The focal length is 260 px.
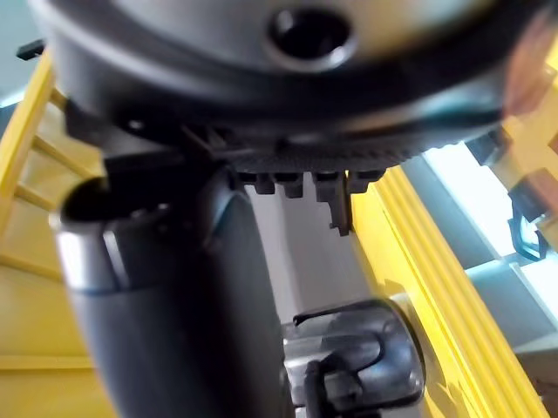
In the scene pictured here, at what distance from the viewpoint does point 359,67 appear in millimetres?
57

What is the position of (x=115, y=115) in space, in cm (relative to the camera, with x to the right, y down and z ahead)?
(-3.9, -2.3, 6.0)

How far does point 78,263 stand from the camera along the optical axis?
50 mm

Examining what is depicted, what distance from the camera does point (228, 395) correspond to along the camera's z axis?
6.3 cm

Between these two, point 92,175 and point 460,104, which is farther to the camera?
point 92,175

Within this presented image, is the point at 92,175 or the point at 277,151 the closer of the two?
the point at 277,151

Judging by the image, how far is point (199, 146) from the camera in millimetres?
64

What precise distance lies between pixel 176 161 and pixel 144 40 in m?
0.025

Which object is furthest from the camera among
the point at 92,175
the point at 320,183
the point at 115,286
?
the point at 92,175

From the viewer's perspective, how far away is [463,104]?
61 mm

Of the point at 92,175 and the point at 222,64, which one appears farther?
the point at 92,175

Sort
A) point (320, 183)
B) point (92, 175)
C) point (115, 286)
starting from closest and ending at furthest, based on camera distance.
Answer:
point (115, 286), point (320, 183), point (92, 175)

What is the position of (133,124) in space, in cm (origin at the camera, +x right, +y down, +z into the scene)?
(-3.5, -2.1, 6.1)

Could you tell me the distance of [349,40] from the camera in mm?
52

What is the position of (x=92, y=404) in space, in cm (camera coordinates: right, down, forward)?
(-13.4, 13.4, 18.2)

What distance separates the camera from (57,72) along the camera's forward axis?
0.060 metres

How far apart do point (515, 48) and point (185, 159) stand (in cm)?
7.5

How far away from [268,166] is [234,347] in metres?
0.050

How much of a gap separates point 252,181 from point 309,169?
0.040m

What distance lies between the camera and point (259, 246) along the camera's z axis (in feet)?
0.259

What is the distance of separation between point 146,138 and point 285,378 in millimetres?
86

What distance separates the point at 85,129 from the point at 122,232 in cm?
3.6

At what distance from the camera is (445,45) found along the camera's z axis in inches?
2.08
